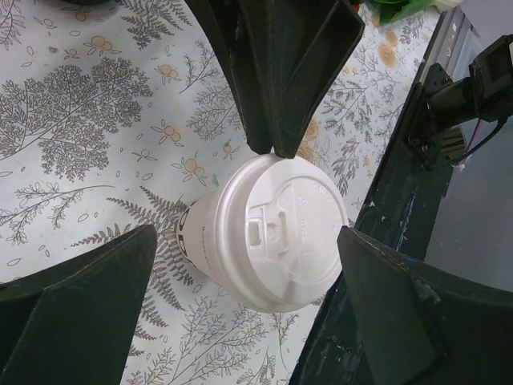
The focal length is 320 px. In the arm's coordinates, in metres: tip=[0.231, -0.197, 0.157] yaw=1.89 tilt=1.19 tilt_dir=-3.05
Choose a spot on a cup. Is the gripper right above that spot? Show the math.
Cup: at (260, 234)
Where the gripper would land: (247, 233)
Error right in the image ≈ 0.007 m
Error up in the image ≈ 0.000 m
Image right, in the arm's axes = (cos(yaw), sin(yaw)) = (cos(1.89), sin(1.89)) = (-0.314, 0.949)
Image up, in the arm's axes = (-sin(yaw), cos(yaw)) = (-0.949, -0.314)
Move = error right · image right + error up · image up = 0.007 · (-0.314, 0.949) + 0.000 · (-0.949, -0.314) = (-0.002, 0.007) m
New position = tip + move = (0.231, -0.197) + (-0.002, 0.007) = (0.229, -0.190) m
Distance to move = √((-0.002)² + 0.007²) = 0.007 m
Lined up (within 0.02 m)? 0.007 < 0.02, so yes
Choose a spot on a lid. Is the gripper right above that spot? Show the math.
Lid: at (296, 216)
Where the gripper would land: (247, 233)
Error right in the image ≈ 0.029 m
Error up in the image ≈ 0.011 m
Image right, in the arm's axes = (cos(yaw), sin(yaw)) = (cos(1.89), sin(1.89)) = (-0.314, 0.949)
Image up, in the arm's axes = (-sin(yaw), cos(yaw)) = (-0.949, -0.314)
Move = error right · image right + error up · image up = 0.029 · (-0.314, 0.949) + 0.011 · (-0.949, -0.314) = (-0.020, 0.024) m
New position = tip + move = (0.231, -0.197) + (-0.020, 0.024) = (0.211, -0.173) m
Distance to move = √((-0.020)² + 0.024²) = 0.031 m
Lined up (within 0.02 m)? 0.031 ≥ 0.02, so no
